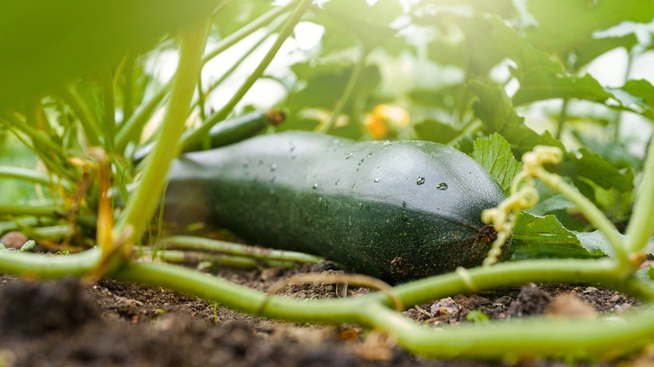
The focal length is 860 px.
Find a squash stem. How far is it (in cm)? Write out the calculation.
Position in the image: (165, 135)
Endpoints: (128, 245), (207, 21)
Span in the image = sqrt((207 - 128)**2 + (245 - 21)**2) = 238 px
Actual span ~ 13.7 cm
Distance from the camera = focal length * actual span / span in the image = 860 * 13.7 / 238 = 49.5 cm
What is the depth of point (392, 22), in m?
0.862
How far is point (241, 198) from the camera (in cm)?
82.2
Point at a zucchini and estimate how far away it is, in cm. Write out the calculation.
Position in the image: (342, 199)
Endpoints: (168, 177), (493, 230)
Span in the image = sqrt((493 - 168)**2 + (230 - 177)**2) = 329 px
Actual span ~ 26.2 cm
Distance from the camera = focal length * actual span / span in the image = 860 * 26.2 / 329 = 68.5 cm
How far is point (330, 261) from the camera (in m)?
0.713
